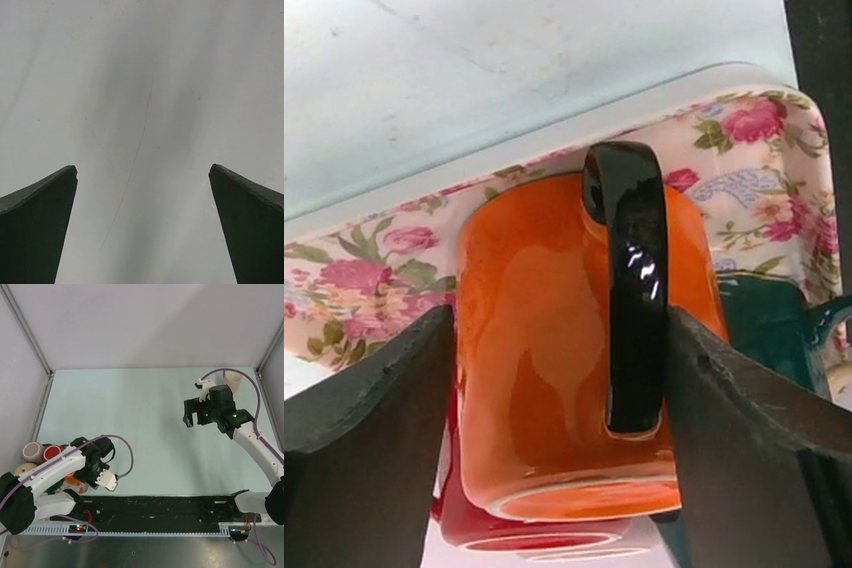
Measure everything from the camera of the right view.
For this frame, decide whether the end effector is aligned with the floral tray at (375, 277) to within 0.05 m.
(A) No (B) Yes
A
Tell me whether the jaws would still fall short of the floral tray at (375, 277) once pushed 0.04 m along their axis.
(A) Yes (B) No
A
